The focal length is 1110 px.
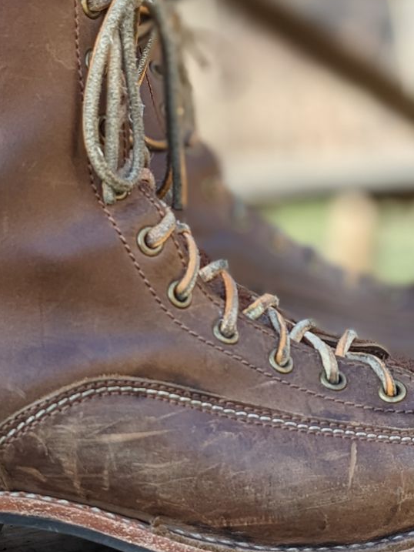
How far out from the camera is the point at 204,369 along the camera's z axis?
0.85 meters

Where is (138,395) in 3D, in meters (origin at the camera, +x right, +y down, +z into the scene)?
(-0.05, 0.09, 0.84)

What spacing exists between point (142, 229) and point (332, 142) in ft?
29.5

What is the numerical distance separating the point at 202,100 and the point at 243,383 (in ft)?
23.0

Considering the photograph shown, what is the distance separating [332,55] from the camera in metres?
3.69

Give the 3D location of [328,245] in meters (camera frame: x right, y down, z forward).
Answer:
(0.68, -0.17, 6.27)

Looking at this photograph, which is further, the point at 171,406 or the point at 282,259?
the point at 282,259

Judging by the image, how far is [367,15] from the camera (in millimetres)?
11811

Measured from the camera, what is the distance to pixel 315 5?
11.1 metres

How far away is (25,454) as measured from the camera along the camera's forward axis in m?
0.83

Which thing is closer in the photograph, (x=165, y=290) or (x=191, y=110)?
(x=165, y=290)

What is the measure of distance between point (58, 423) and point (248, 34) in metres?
8.71

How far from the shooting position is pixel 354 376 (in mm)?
884

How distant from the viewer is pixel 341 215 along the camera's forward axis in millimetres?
4713

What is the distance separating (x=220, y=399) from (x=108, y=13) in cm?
30

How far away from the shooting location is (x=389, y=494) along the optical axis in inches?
33.2

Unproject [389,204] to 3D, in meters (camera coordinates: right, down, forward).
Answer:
(0.71, -0.28, 4.33)

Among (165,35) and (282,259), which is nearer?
(165,35)

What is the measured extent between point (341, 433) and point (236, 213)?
0.53m

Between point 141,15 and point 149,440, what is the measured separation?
0.41 meters

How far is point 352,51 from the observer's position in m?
3.69
